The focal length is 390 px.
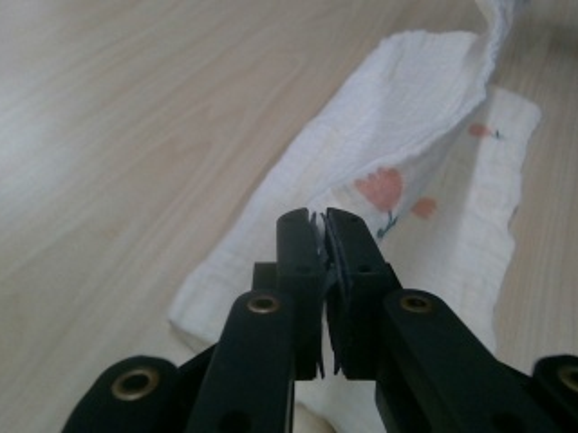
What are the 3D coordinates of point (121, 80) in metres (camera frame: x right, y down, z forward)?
(-0.123, -0.101, 0.285)

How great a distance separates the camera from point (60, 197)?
0.709 feet

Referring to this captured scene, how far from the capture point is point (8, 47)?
0.983 feet

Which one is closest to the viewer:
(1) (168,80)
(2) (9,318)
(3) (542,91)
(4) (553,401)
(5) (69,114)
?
(4) (553,401)

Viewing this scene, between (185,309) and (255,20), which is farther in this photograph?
(255,20)

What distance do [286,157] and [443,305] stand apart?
18.3cm

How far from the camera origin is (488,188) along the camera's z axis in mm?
244

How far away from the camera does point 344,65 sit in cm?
31.6

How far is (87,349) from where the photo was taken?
0.168m

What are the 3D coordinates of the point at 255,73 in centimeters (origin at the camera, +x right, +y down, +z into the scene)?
(-2.6, -11.0, 30.0)

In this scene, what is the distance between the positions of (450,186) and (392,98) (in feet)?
0.251

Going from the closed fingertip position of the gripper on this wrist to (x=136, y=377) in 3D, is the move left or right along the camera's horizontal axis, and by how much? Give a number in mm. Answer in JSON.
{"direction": "left", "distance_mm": 29}

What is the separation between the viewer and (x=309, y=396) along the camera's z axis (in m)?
0.164

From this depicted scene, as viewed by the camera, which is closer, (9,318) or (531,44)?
(9,318)

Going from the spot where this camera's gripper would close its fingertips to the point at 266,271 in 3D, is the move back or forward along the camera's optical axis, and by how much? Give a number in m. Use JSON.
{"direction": "back", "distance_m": 0.023}

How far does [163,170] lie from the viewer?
0.233 m

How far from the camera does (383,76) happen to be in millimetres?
292

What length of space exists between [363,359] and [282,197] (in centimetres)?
15.5

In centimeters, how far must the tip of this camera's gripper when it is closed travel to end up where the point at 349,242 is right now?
2.3

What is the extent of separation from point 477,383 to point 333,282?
0.133 feet

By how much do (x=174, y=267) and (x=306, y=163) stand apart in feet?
0.332

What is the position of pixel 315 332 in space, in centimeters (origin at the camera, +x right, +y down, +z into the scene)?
(0.5, 2.3, 7.9)

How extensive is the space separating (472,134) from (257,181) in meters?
0.156

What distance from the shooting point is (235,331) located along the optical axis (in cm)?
6.3

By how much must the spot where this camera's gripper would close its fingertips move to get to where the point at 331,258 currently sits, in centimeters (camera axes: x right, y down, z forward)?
(0.3, 0.3, -2.0)

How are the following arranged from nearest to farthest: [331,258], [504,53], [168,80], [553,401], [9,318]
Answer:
[553,401] < [331,258] < [9,318] < [168,80] < [504,53]

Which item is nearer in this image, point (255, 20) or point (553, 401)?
point (553, 401)
